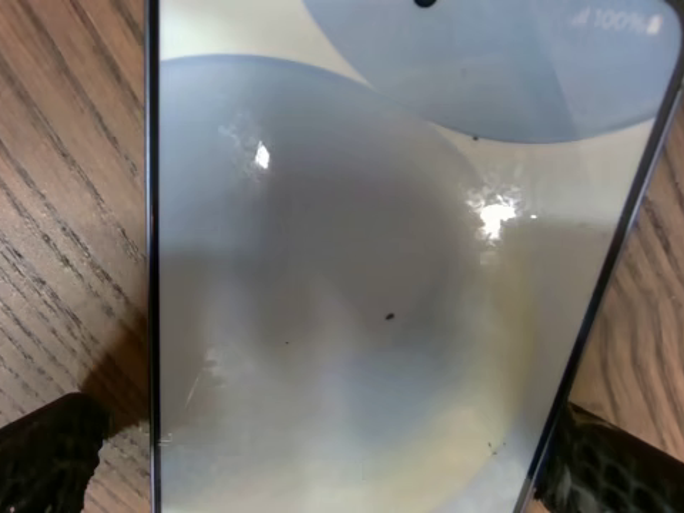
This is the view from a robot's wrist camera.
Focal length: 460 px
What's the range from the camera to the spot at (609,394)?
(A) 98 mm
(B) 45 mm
A
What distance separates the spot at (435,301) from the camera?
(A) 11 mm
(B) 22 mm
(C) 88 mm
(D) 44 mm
C
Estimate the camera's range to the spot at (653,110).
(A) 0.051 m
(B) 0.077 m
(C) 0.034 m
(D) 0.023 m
B
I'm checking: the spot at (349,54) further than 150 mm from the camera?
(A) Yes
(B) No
B
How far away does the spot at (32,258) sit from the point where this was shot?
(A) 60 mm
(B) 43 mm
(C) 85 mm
C
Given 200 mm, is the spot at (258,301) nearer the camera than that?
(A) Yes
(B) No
A
